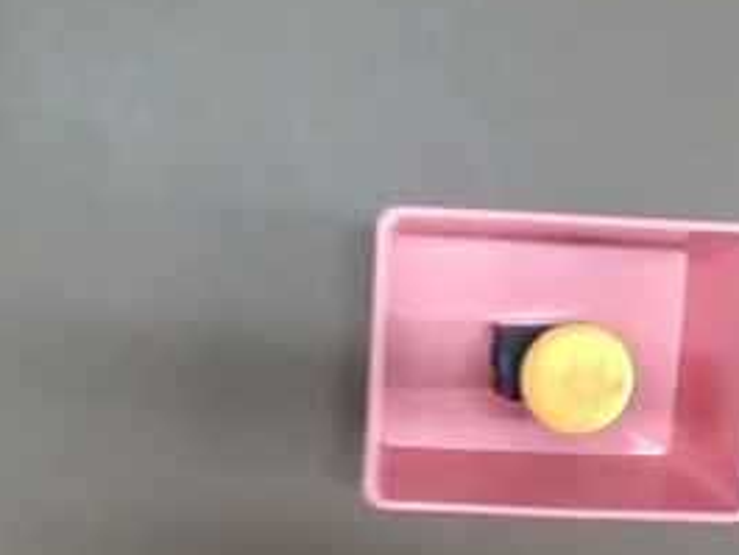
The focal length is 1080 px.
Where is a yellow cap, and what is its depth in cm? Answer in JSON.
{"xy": [578, 366], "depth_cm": 37.7}
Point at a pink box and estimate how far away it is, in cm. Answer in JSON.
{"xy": [684, 288], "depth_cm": 45.5}
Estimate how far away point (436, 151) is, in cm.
44.6
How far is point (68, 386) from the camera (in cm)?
45.6
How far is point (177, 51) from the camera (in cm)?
43.8
